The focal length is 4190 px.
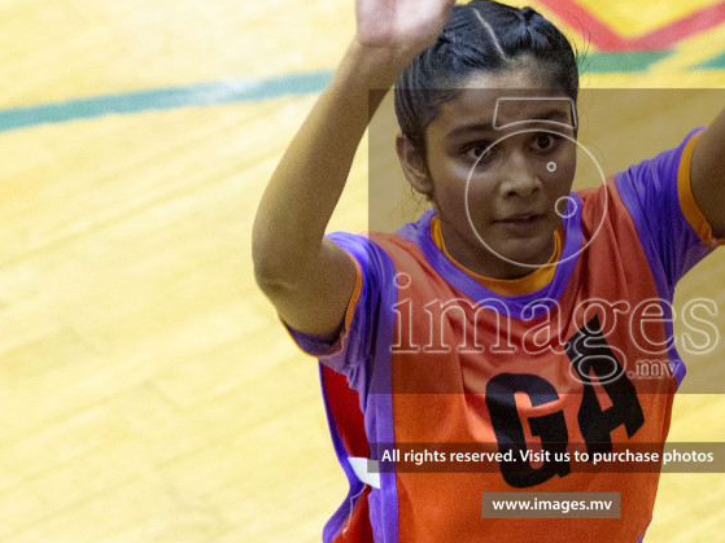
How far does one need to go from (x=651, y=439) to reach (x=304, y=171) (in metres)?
0.76

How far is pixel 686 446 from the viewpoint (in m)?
7.85

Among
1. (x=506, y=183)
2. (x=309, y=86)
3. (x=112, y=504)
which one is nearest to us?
(x=506, y=183)

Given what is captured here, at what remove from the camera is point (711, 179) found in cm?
475

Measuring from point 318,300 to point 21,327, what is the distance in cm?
399

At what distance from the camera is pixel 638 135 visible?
8.91 m

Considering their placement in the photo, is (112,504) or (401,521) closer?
(401,521)

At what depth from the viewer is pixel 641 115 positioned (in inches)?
357

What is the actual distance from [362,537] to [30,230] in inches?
148

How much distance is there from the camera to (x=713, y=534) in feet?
24.8

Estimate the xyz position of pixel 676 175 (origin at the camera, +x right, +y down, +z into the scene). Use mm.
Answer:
(361, -110, 4802)

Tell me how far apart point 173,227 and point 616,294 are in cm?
408

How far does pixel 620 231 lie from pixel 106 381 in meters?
3.44

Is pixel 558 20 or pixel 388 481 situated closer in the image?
pixel 388 481

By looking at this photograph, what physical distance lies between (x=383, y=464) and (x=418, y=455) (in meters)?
0.12

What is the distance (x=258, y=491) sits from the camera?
7.72 metres

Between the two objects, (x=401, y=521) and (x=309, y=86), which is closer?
(x=401, y=521)

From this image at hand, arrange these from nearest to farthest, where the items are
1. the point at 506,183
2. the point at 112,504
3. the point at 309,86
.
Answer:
1. the point at 506,183
2. the point at 112,504
3. the point at 309,86

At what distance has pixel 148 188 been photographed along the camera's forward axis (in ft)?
29.4

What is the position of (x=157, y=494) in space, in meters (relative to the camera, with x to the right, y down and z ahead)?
(-0.38, 0.41, 7.72)

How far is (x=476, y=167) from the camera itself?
4551mm

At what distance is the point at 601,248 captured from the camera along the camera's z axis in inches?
188

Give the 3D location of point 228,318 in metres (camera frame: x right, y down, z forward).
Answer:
(-0.27, 0.09, 8.39)
